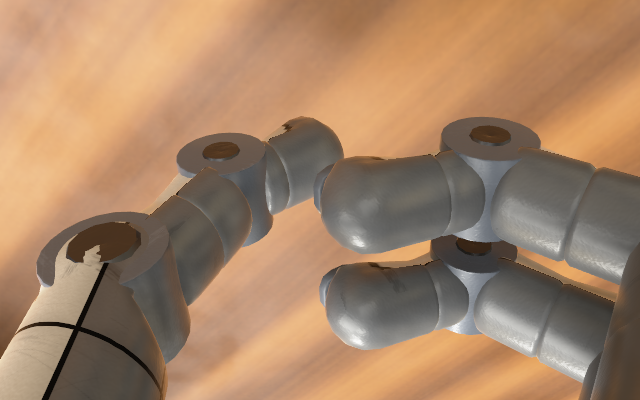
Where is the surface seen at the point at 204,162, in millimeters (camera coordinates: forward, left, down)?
(106, 23, -7)

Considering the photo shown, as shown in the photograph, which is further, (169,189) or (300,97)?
(300,97)

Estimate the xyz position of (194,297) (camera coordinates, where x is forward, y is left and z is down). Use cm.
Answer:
(9.3, 2.2, 1.7)

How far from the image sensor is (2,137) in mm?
168

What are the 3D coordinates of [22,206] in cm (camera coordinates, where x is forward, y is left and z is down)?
(18.3, 10.2, 0.2)

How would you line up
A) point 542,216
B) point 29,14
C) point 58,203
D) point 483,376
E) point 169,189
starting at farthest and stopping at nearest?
point 483,376 → point 58,203 → point 29,14 → point 169,189 → point 542,216

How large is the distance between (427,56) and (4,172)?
14.0 cm

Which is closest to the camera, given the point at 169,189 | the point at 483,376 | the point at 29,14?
the point at 169,189

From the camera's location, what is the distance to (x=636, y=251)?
0.232 feet

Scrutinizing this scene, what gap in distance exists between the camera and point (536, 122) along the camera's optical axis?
0.170 meters

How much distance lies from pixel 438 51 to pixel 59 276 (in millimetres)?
120

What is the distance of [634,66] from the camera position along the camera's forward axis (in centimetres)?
16.0

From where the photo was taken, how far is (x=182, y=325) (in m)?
0.090

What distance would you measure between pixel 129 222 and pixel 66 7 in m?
0.090

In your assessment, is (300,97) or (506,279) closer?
(506,279)

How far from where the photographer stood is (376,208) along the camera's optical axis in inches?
3.14

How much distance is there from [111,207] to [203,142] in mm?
86

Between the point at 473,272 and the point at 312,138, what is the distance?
0.045 metres

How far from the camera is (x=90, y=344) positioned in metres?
0.067

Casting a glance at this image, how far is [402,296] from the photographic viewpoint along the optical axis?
0.094 meters

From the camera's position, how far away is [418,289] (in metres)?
0.095

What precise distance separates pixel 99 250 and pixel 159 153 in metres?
0.096

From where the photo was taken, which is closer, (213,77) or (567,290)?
(567,290)
